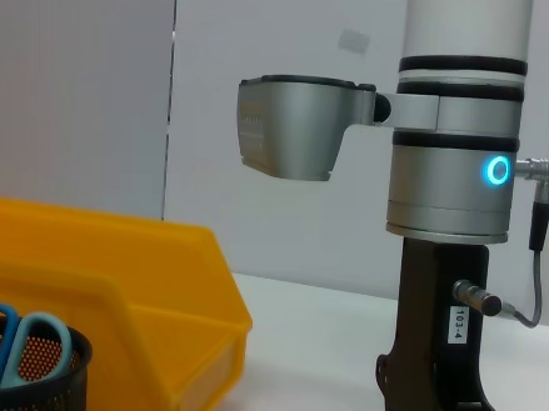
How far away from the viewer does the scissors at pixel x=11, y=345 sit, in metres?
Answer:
0.343
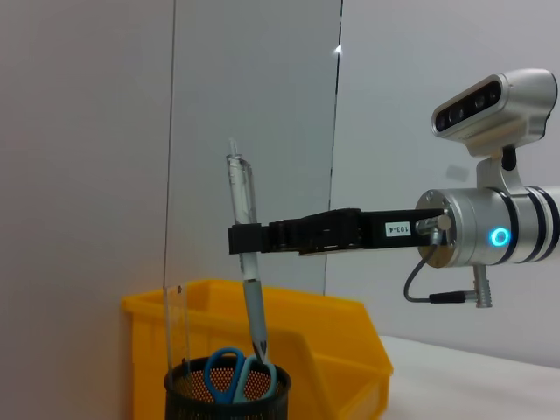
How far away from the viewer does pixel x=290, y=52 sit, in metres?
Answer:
0.726
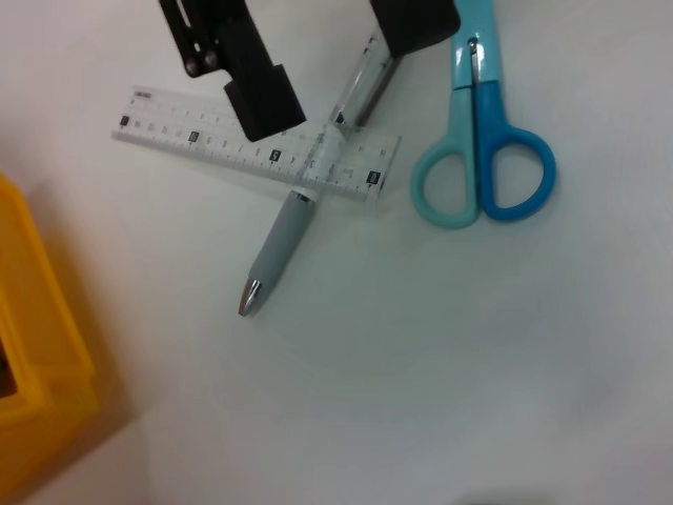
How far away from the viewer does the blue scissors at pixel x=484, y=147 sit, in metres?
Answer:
0.243
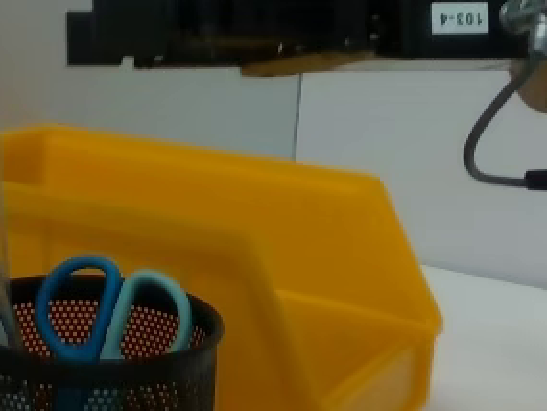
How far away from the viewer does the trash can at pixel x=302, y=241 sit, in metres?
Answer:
0.545
